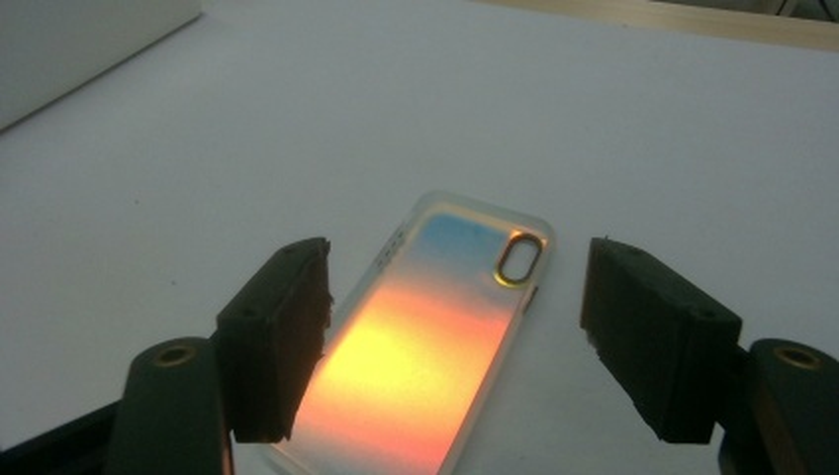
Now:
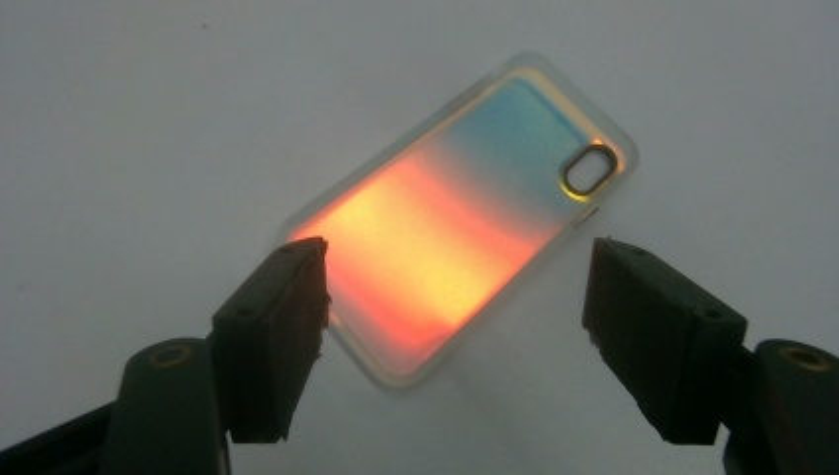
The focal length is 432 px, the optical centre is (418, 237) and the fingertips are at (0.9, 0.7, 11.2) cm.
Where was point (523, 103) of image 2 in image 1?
[441, 230]
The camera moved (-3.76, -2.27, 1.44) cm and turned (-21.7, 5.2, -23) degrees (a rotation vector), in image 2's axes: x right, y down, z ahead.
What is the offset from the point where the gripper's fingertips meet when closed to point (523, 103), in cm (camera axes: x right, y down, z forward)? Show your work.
In image 1: (441, 230)
Lens distortion: small
Without the rotation = (441, 230) rotated by (21.7, -5.2, 23) degrees = (438, 64)
Parallax in x = 438 − 523 = -85 px
Pixels from centre = 438 − 418 = 20 px
Depth = (focal length × move right − pixels from centre × move ahead) ÷ parallax = (432 × (-3.76) − 20 × 1.44) ÷ (-85) = (-1624.32 − 28.8) ÷ (-85) = -1653.12 ÷ (-85) = 19.4 cm
Right of the camera = (x − centre x) × depth ÷ focal length = (523 − 418) × 19.4 ÷ 432 = 4.7 cm
Down from the camera = (y − centre y) × depth ÷ focal length = (103 − 237) × 19.4 ÷ 432 = -6.0 cm
From the fingertips = (right, down, depth) − fingertips = (4.7, -6.0, 19.4) − (0.9, 0.7, 11.2) = (3.8, -6.7, 8.2) cm
Between the fingers? no
